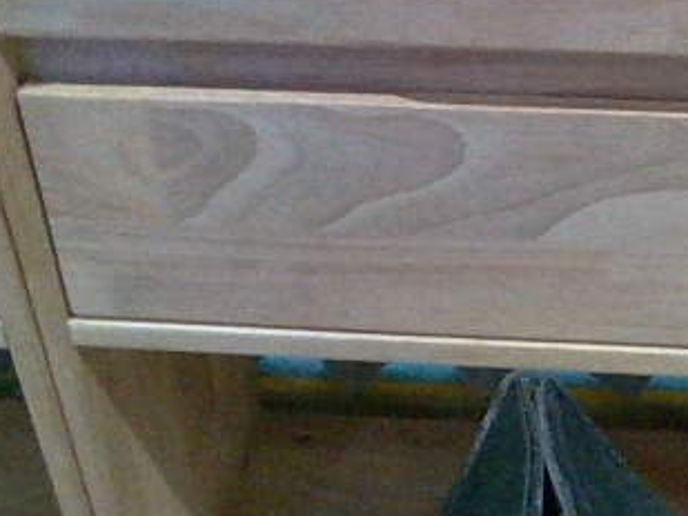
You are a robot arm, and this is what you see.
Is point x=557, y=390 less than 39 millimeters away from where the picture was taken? Nope
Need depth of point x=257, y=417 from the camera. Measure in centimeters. 100.3 centimeters
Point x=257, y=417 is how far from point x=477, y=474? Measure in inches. 37.1 inches
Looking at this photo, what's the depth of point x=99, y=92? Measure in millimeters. 426 millimeters
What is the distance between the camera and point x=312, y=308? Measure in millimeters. 481 millimeters
